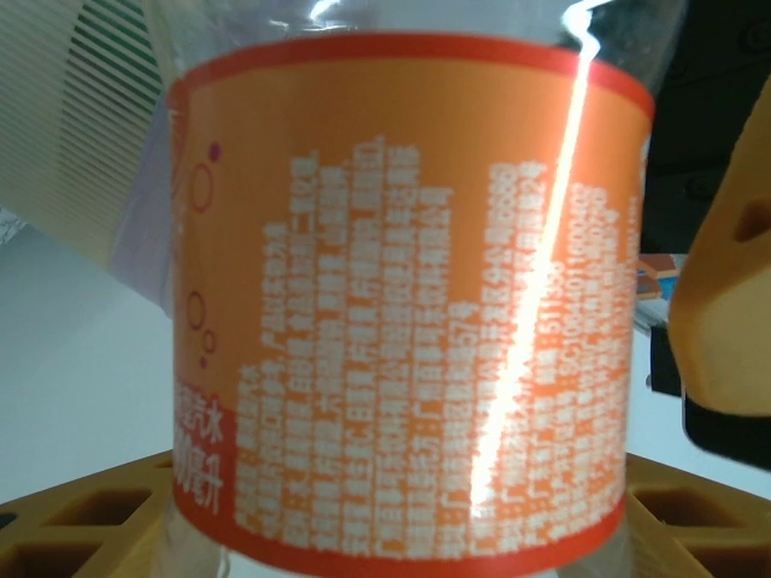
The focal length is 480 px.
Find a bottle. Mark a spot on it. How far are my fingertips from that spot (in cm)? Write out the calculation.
Where the fingertips would meet: at (389, 461), depth ≈ 9.4 cm
Bottle: at (411, 175), depth ≈ 4.5 cm
Forward = object depth − fingertip depth = 4.5 − 9.4 = -4.9 cm
Right of the fingertips ≈ 0.2 cm
Down from the fingertips ≈ -4.5 cm
Total distance = √(forward² + right² + down²) = √((-4.9)² + 0.2² + (-4.5)²) = 6.7 cm
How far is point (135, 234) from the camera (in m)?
0.292
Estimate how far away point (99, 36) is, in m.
0.236
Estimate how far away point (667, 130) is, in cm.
12.0
